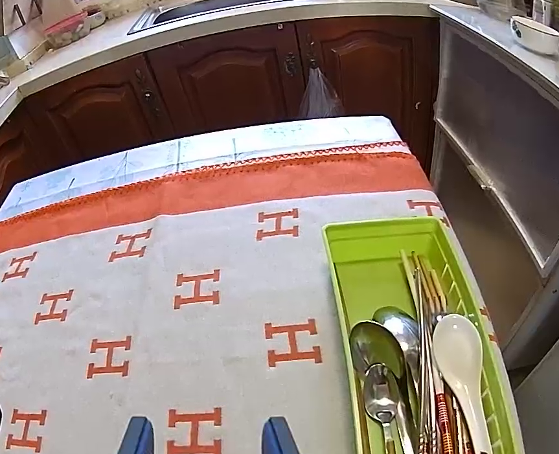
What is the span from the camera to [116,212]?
50.0cm

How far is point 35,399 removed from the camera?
0.30m

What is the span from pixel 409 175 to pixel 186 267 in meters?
0.30

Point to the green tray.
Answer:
(342, 261)

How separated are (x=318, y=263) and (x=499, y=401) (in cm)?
21.8

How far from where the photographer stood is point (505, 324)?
2.675ft

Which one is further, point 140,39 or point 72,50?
point 72,50

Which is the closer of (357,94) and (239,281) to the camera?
(239,281)

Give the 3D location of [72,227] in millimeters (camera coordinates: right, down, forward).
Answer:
(-280, -10, 492)

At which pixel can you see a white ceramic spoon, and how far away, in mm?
(462, 365), 274 mm

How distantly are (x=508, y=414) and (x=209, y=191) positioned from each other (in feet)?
1.35

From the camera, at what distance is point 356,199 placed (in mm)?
464

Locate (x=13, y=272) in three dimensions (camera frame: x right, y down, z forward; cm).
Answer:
(-35.4, 4.5, 44.6)

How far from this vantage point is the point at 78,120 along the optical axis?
0.96 metres

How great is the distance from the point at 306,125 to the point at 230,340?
1.252ft

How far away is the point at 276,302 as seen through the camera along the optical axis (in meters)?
0.37

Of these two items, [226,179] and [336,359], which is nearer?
[336,359]

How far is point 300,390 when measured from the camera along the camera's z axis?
0.30m

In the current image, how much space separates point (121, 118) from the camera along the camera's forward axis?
97.9 cm
